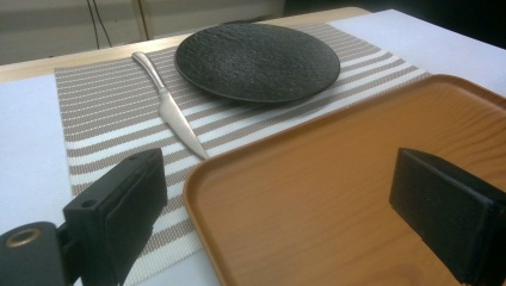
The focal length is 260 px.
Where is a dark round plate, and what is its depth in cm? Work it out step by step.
Location: (259, 62)
Opposite edges: (176, 63), (339, 63)
Span in the image = 339 - 176 = 163 px
Physical span: about 19.9 cm
Depth = focal length * physical span / span in the image = 260 * 19.9 / 163 = 31.7 cm
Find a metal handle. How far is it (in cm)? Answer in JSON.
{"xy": [140, 56], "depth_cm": 34.3}
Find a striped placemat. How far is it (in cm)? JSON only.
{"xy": [115, 128], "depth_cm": 24.9}
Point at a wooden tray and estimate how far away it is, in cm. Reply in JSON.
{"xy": [300, 225], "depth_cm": 18.4}
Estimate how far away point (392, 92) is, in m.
0.304
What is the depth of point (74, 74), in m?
0.314
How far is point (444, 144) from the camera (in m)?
0.255
